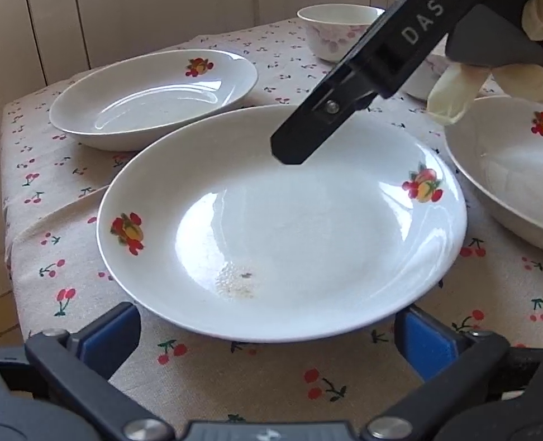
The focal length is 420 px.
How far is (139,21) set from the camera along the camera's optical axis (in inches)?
27.45

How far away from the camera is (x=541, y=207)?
0.224m

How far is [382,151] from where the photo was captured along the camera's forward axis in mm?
242

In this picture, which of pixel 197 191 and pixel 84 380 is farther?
pixel 197 191

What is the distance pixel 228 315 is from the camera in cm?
16.8

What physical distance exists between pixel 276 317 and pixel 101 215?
0.097 m

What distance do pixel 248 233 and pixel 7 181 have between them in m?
0.221

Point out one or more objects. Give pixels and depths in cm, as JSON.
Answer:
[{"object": "white fruit-print plate", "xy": [281, 219], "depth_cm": 22.7}, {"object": "bowl", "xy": [337, 29], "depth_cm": 38.7}, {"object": "cherry-print cloth", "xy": [523, 297], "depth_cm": 17.5}]

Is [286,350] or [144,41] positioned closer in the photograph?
[286,350]

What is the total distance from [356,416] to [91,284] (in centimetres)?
14.4

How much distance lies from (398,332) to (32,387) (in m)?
0.116

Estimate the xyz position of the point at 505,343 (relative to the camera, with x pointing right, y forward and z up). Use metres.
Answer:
(0.059, 0.089, -0.031)

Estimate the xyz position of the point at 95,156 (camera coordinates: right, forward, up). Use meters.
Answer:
(-0.139, 0.306, 0.050)

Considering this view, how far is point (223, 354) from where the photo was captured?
168mm

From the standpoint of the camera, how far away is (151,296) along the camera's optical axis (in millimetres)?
157

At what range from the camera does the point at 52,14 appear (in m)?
0.589

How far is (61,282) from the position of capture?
0.668 ft

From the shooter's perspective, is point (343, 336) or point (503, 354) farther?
point (343, 336)
